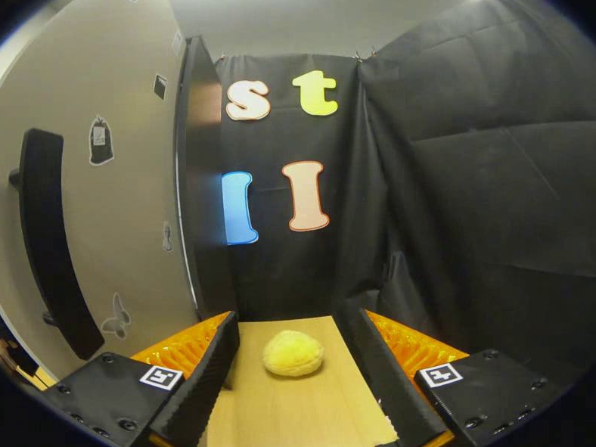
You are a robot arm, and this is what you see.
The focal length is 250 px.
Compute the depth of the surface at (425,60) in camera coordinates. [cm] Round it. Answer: I'd say 57 centimeters.
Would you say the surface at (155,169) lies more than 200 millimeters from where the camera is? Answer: yes
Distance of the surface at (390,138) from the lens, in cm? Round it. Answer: Looks like 84 centimeters.
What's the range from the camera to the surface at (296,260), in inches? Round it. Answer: Approximately 38 inches.
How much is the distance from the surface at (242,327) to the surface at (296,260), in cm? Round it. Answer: They're about 38 centimeters apart.
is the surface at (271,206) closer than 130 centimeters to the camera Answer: yes
